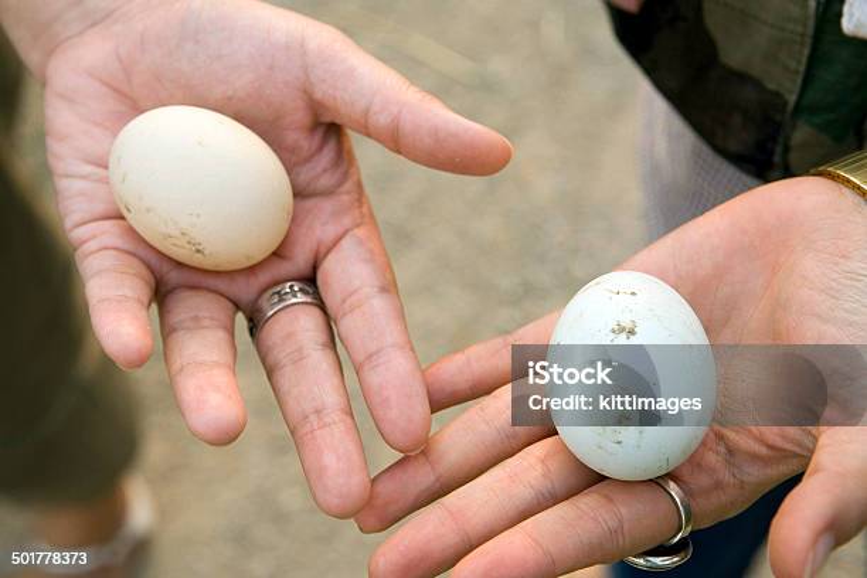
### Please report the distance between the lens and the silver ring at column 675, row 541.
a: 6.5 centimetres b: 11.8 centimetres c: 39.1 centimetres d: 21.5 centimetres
c

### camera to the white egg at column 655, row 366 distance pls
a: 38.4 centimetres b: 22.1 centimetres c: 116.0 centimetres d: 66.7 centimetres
a

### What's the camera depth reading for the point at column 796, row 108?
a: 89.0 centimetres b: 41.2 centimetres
b

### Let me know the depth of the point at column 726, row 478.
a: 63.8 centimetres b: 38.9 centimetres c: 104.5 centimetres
b

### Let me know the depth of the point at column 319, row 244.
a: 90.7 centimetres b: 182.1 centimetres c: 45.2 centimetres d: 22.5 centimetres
c

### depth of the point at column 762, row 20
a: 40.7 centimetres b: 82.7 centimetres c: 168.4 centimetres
a

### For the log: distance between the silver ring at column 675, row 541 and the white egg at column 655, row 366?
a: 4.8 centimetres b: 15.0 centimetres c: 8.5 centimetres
a

